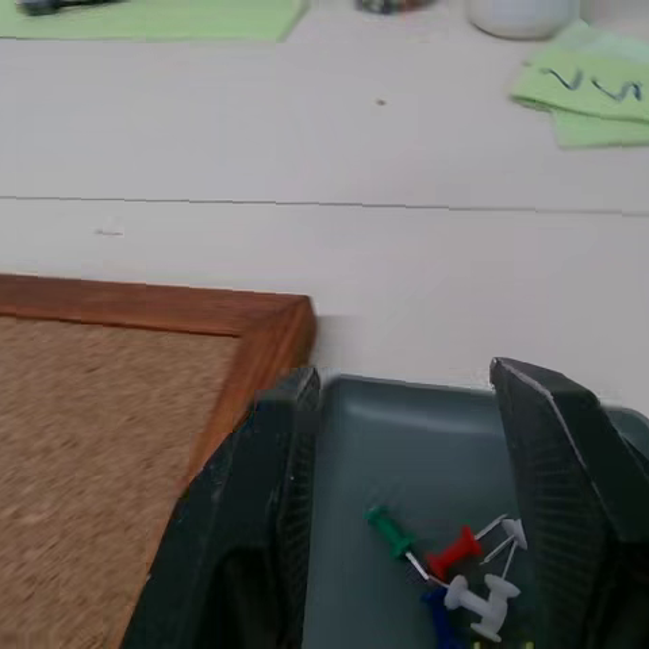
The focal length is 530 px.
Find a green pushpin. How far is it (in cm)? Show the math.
Pixel: (379, 517)
Opposite edges: (370, 509), (429, 578)
Apparent span = √((429 - 370)² + (578 - 509)²) = 91 px
Actual span ≈ 2.3 cm
Distance = focal length · actual span / apparent span = 530 · 2.3 / 91 = 13.4 cm
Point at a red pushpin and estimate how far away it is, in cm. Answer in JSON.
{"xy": [468, 546], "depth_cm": 13.9}
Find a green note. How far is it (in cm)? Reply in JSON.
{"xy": [615, 88], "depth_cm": 27.3}
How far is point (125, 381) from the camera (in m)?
0.17
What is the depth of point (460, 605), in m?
0.13
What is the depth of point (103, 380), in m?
0.17
